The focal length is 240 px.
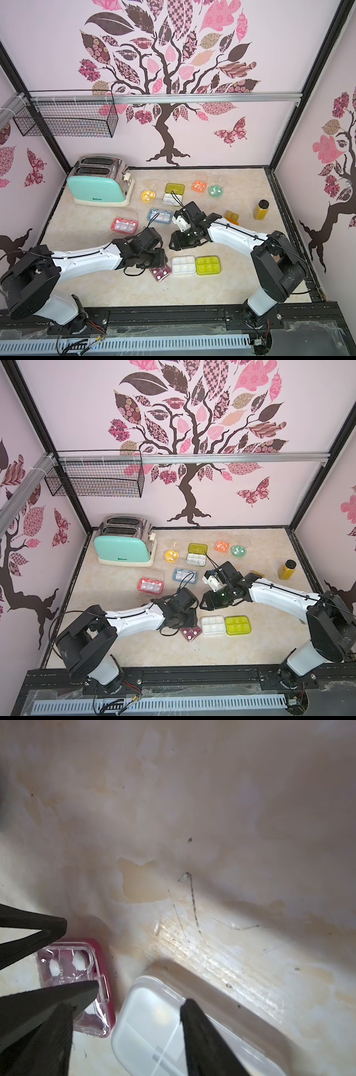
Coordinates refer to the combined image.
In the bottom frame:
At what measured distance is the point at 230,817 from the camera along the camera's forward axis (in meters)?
0.14

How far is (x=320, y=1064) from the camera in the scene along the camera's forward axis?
149 millimetres

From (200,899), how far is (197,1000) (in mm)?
59

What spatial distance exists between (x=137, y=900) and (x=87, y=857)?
0.05 metres

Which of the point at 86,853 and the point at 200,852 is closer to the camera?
the point at 200,852

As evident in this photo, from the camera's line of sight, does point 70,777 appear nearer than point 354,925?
No

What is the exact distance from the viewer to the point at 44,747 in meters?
0.16

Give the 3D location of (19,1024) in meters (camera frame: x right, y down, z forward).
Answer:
(-0.071, 0.053, 0.099)

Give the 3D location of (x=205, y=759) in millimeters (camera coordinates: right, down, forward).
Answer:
(14, -72, 135)

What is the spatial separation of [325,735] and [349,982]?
0.11m

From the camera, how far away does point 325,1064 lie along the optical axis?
148 millimetres

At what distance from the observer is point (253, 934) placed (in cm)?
14.6

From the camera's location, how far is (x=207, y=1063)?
80 millimetres

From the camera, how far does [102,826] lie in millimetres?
162

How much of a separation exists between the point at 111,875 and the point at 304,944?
12.0cm

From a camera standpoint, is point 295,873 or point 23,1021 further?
point 295,873

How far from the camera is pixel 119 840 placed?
160 mm

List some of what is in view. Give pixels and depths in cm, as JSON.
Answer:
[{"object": "white pillbox", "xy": [147, 1028], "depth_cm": 15.7}]
